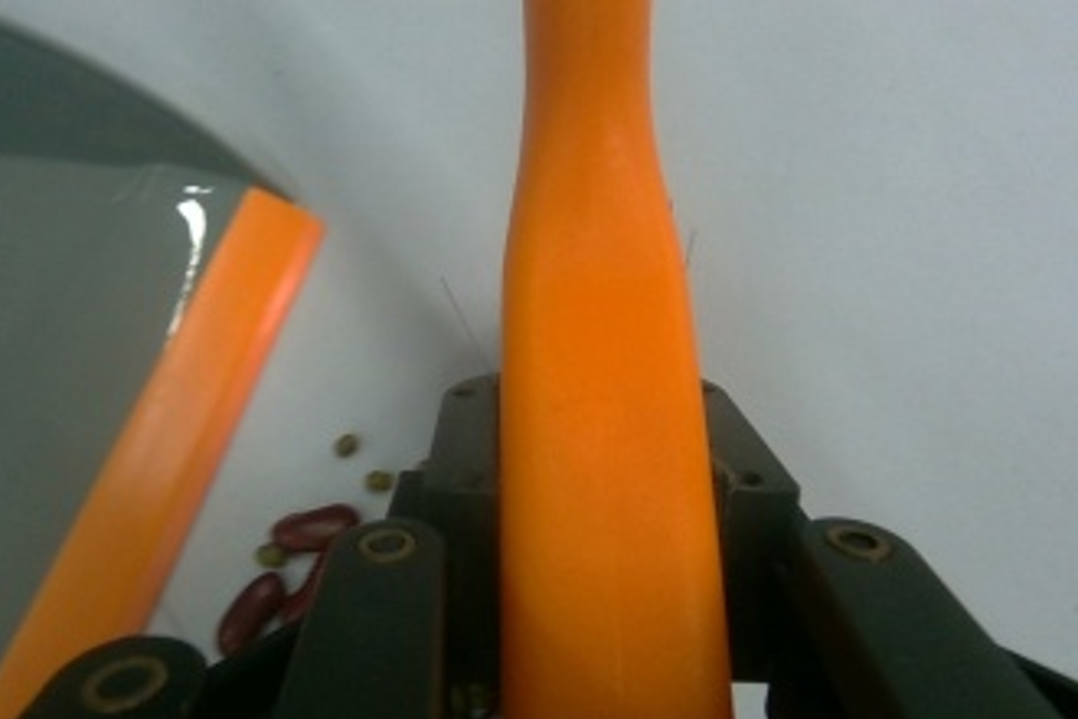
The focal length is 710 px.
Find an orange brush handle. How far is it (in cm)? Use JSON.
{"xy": [615, 638], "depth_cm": 6.8}
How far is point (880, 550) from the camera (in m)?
0.071
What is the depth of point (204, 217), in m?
0.151
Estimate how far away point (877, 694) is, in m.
0.054
